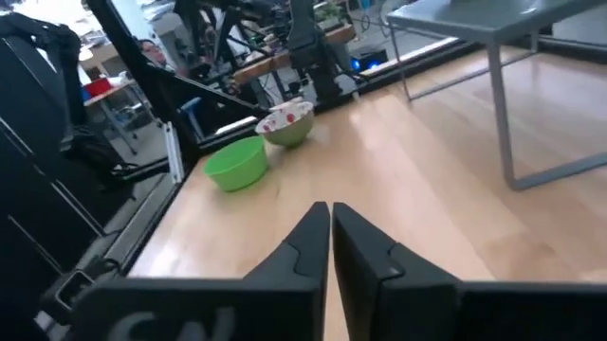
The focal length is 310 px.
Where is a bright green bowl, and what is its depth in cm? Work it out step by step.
Location: (234, 176)
Opposite edges: (211, 178), (265, 151)
Apparent size = √((265 - 211)² + (178 - 151)²) = 60 px
Actual size ≈ 10.2 cm
Distance = focal length · actual size / apparent size = 310 · 10.2 / 60 = 52.7 cm
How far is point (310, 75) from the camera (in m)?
0.645
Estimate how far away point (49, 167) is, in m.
2.393
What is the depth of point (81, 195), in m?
2.551
